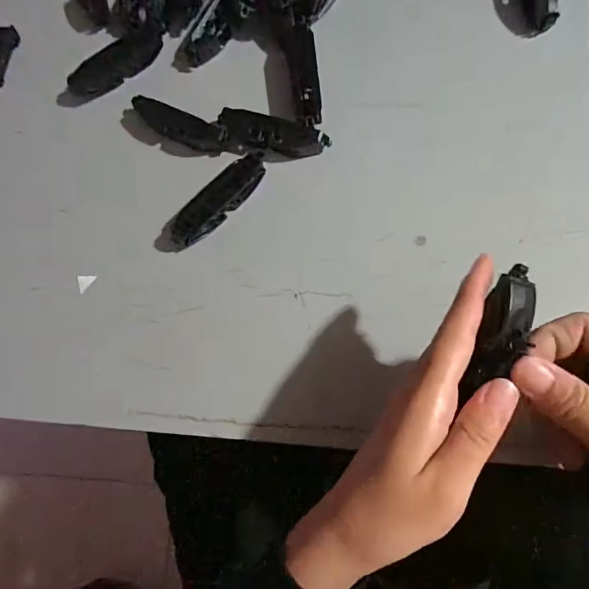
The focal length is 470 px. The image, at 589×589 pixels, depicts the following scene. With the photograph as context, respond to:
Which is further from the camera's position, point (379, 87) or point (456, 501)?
point (379, 87)

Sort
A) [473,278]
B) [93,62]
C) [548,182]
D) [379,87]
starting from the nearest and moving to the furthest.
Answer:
1. [473,278]
2. [548,182]
3. [379,87]
4. [93,62]

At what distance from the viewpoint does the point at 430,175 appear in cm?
31.3

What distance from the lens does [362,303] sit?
301 millimetres

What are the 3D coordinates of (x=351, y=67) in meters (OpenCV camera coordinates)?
(0.041, -0.153, 0.337)

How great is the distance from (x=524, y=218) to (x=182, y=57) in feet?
0.903

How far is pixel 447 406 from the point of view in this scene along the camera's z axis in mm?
197

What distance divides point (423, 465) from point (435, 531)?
0.090 ft

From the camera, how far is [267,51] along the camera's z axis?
0.366m

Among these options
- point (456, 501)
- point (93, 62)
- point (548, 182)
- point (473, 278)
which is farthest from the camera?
point (93, 62)

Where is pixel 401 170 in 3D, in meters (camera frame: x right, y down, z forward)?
(0.072, -0.081, 0.317)

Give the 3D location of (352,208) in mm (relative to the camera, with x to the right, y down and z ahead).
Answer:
(40, -56, 318)

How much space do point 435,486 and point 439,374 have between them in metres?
0.047

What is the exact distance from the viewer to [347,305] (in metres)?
0.304

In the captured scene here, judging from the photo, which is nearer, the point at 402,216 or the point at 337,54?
the point at 402,216

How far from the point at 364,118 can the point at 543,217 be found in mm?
133

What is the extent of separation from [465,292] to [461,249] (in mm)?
91

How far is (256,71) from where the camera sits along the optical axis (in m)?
0.364

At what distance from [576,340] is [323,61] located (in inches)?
9.93

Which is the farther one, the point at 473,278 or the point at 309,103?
the point at 309,103

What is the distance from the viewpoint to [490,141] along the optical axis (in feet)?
1.016

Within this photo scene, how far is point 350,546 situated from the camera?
18.9 centimetres

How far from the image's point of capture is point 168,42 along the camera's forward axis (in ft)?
1.259
